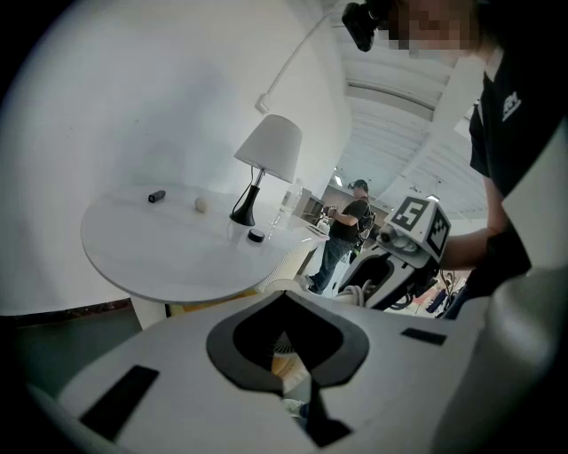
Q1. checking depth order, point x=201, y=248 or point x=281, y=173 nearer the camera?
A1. Point x=201, y=248.

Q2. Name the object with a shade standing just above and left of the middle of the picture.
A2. A table lamp

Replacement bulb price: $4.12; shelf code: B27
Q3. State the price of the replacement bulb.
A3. $4.12

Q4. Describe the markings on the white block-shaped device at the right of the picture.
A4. It has black-and-white square marker patterns on its faces.

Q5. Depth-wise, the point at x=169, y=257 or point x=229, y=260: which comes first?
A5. The point at x=169, y=257.

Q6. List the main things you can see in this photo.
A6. Lamp, round table, two people, gripper, small objects, white wall

